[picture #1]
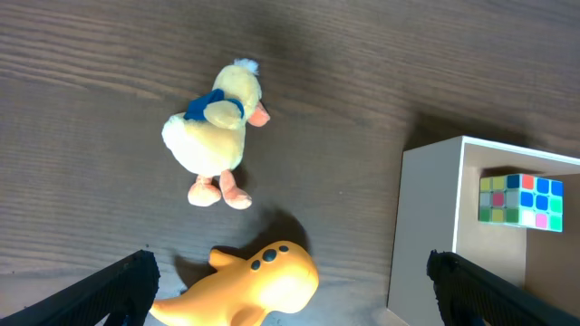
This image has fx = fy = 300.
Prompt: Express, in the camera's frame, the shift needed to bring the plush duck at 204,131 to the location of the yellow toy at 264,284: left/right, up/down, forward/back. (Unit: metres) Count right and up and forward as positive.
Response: (0.054, -0.135, -0.004)

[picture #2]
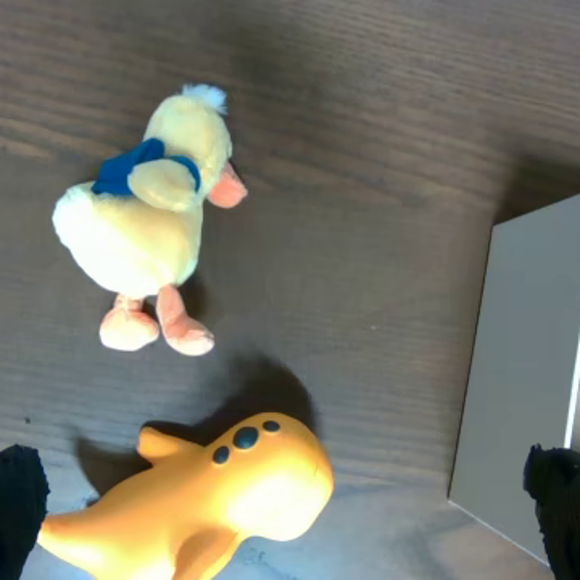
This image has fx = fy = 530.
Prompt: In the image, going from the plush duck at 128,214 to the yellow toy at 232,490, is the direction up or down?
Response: down

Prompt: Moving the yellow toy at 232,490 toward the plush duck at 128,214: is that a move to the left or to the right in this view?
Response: left

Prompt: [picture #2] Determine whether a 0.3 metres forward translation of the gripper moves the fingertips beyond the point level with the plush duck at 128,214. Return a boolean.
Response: true

